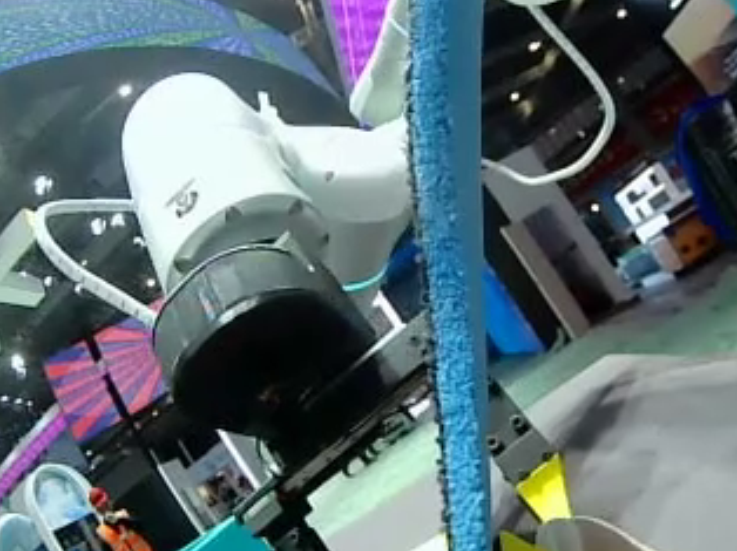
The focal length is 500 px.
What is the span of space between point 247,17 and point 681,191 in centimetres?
506.1

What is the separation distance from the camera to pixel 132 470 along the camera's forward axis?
5853 millimetres

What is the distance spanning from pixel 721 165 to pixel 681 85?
101.3cm

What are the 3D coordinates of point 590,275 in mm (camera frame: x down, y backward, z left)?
(-47, -5683, -2696)

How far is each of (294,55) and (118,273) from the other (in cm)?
379.5

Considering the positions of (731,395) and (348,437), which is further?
(731,395)

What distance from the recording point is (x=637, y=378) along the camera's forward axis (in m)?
0.553

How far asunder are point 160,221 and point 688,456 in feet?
1.259

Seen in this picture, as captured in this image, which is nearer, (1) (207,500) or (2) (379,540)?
(2) (379,540)

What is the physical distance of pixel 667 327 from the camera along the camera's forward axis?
11.563ft

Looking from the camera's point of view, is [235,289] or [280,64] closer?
[235,289]

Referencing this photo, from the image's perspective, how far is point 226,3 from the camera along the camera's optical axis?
4537 millimetres

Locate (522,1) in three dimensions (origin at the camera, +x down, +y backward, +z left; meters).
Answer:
(-0.228, -0.348, -0.107)

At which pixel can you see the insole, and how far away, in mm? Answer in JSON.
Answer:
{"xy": [451, 263], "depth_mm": 61}

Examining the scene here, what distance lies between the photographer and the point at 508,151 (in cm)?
625.9

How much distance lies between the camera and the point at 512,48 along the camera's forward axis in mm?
5826

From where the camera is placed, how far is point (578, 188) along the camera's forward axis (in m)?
5.909

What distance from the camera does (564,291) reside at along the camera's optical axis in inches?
223.02
